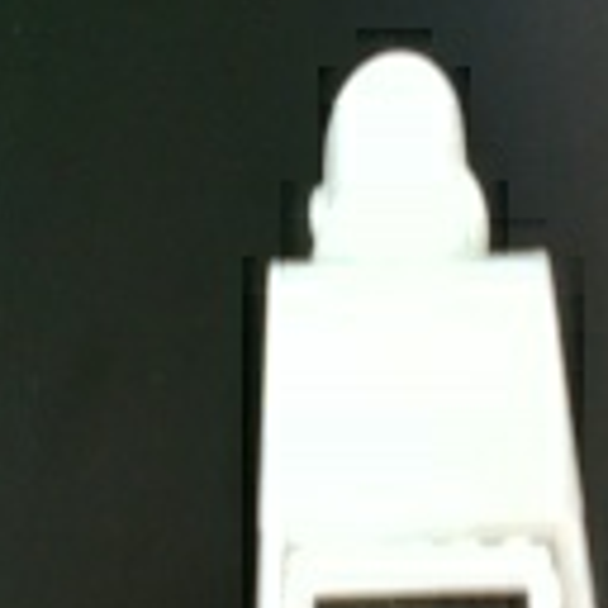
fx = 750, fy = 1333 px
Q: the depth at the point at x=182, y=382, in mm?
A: 117 mm from the camera.
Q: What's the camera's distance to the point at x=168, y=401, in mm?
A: Somewhere near 116 mm.
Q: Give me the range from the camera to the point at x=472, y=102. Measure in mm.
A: Looks like 132 mm.
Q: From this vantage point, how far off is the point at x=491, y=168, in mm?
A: About 126 mm.
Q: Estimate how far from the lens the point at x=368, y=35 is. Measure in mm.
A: About 140 mm.
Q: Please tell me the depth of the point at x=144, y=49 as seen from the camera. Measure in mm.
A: 145 mm or so.
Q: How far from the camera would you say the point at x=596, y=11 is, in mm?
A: I'd estimate 137 mm.
